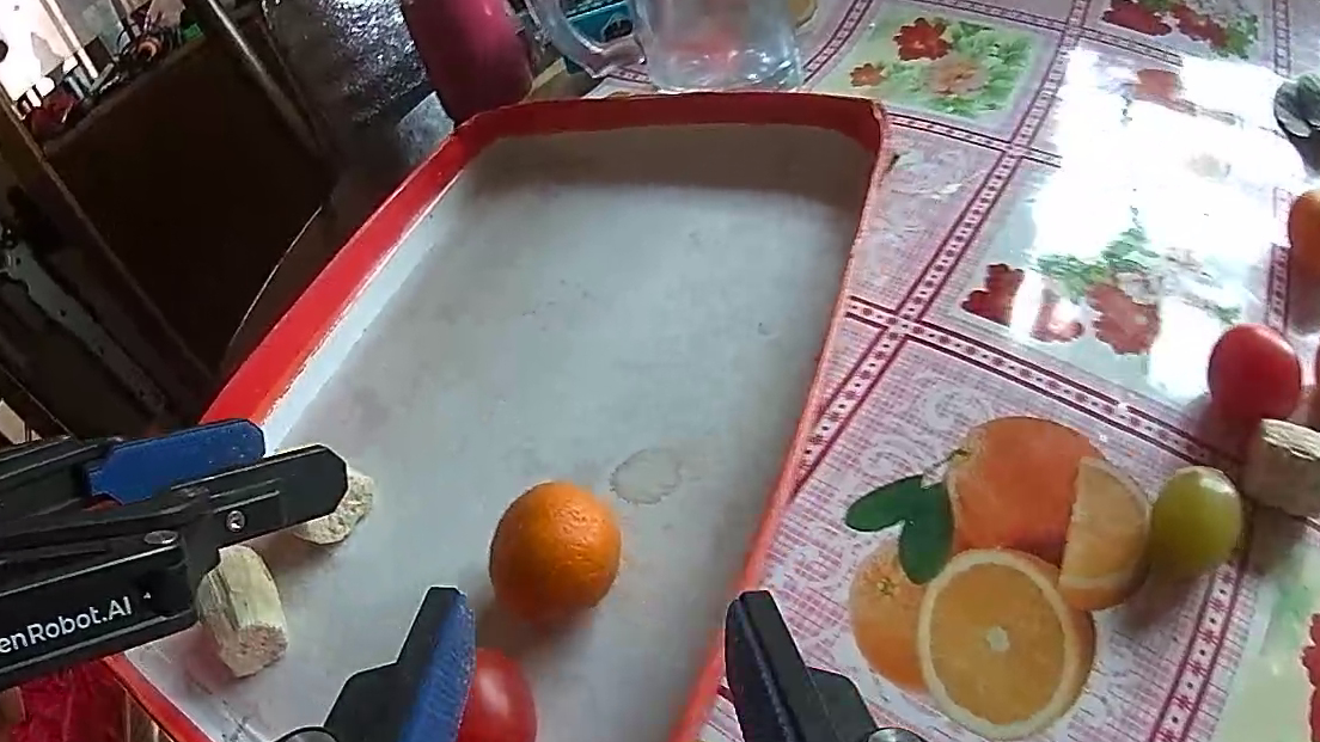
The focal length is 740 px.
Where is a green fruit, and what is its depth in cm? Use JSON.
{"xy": [1201, 510], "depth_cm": 12.9}
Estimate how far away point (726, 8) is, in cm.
29.8
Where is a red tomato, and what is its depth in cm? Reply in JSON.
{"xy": [502, 721], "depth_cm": 15.2}
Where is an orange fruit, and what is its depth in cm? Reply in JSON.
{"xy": [556, 543], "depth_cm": 17.1}
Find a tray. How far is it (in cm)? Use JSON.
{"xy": [596, 294], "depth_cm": 27.2}
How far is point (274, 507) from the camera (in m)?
0.170
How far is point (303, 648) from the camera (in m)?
0.208
